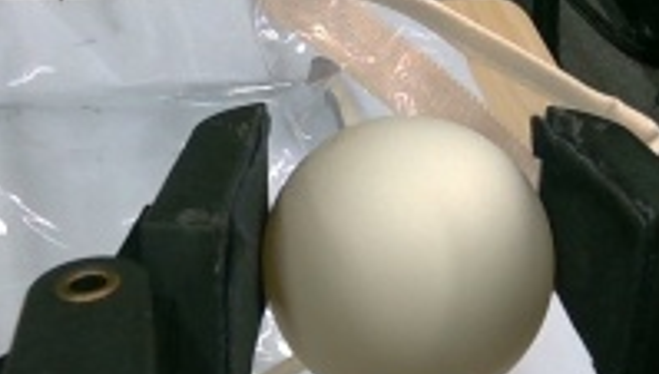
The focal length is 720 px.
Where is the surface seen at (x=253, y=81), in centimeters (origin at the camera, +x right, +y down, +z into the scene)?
(-4.3, -6.1, 41.1)

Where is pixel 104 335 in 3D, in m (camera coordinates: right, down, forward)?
(-0.019, 0.013, 0.063)

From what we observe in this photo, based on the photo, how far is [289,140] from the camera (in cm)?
40.0

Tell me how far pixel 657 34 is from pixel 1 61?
4.722 ft

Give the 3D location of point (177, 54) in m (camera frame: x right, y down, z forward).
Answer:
(-0.086, -0.075, 0.404)

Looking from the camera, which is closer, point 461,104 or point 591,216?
point 591,216

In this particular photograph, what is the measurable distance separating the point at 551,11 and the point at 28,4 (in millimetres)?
1170

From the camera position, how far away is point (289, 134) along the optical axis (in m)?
0.40

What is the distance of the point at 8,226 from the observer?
1.091 feet

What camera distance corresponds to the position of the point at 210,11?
1.401 ft

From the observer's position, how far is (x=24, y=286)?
323mm

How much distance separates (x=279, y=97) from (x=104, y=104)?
0.315ft

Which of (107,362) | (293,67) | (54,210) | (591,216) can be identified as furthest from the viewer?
(293,67)

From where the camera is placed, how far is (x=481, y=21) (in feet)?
1.75

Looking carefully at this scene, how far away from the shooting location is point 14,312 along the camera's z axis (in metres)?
0.32

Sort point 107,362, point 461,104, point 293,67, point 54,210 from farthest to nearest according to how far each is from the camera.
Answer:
point 293,67
point 54,210
point 461,104
point 107,362

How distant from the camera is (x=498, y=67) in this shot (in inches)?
8.11

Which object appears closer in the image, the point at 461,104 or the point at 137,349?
the point at 137,349

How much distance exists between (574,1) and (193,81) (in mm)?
1331

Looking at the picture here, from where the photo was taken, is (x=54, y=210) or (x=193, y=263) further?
(x=54, y=210)

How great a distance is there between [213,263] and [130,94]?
1.083 feet

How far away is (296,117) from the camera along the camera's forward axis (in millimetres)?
408

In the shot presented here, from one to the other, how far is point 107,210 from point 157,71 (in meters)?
0.09
